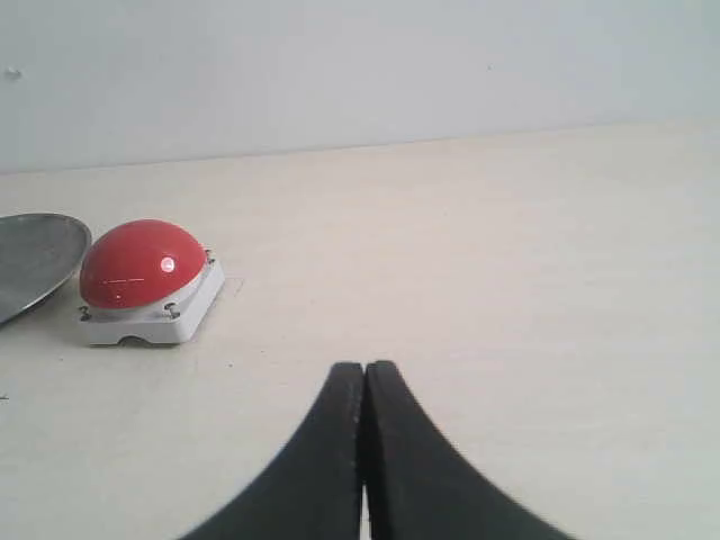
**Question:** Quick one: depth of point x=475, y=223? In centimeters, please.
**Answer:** 50.4

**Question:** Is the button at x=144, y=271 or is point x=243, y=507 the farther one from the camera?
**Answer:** button at x=144, y=271

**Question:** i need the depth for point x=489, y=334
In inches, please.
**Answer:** 15.1

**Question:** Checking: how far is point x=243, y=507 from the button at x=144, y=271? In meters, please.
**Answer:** 0.349

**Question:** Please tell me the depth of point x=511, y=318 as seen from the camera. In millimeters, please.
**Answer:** 393

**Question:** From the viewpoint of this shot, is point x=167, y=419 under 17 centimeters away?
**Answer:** No.

